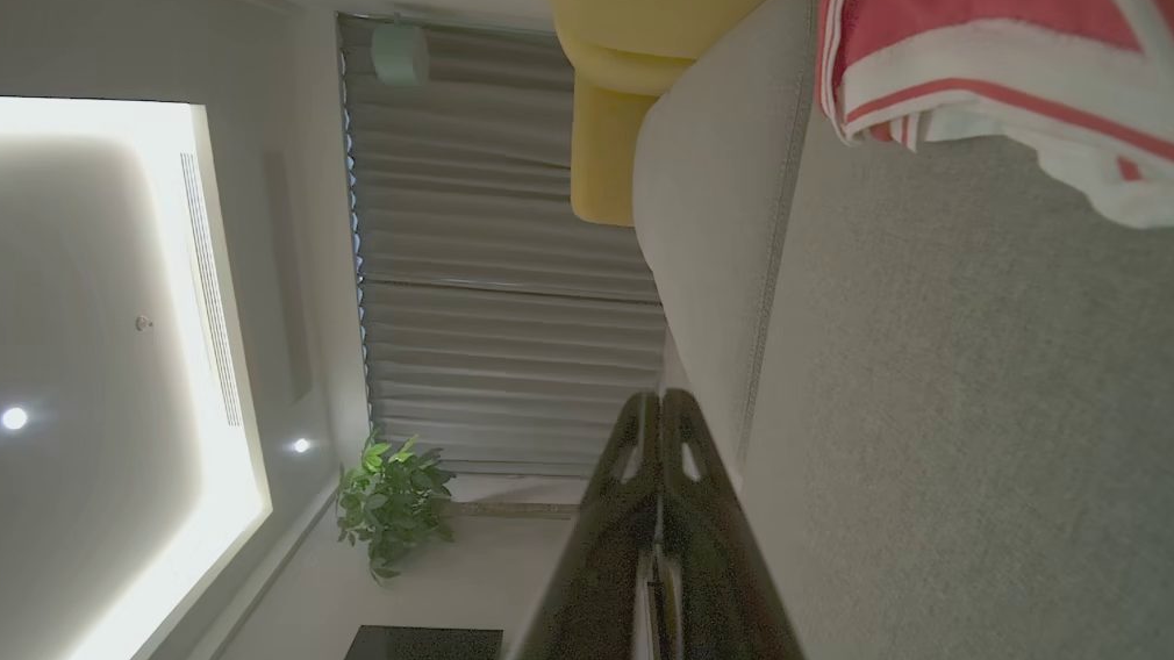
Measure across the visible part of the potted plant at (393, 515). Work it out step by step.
True span ≈ 73.5 cm
Edges: (391, 577), (396, 449)
Span in the image = √((396 - 391)² + (577 - 449)²) = 128 px
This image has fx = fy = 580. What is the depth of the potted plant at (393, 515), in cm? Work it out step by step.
Depth = focal length × true span / span in the image = 580 × 73.5 / 128 = 333.0 cm
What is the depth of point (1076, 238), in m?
0.15
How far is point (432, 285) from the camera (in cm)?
366.2
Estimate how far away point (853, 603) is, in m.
0.25
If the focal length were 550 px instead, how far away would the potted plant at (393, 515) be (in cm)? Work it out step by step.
Depth = focal length × true span / span in the image = 550 × 73.5 / 128 = 315.8 cm
